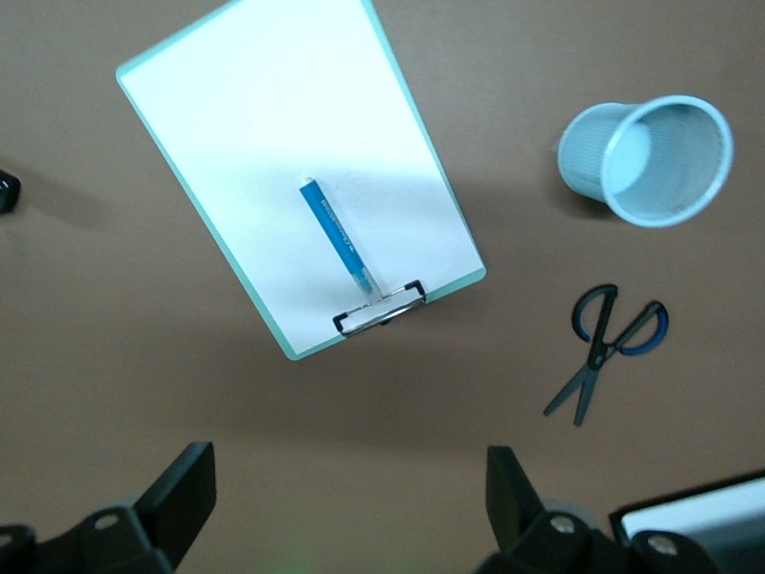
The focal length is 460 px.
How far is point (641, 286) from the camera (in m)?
0.452
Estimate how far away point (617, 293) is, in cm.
45.0
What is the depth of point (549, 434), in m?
0.511
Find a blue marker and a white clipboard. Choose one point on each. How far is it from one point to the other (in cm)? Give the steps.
Blue marker: pixel (338, 239), depth ≈ 42.7 cm
White clipboard: pixel (239, 120), depth ≈ 40.5 cm
Gap across the image ≈ 13.4 cm
Depth gap = 42.7 - 40.5 = 2.2 cm
Distance = √(gap across the image² + depth gap²) = √(13.4² + 2.2²) = 13.6 cm
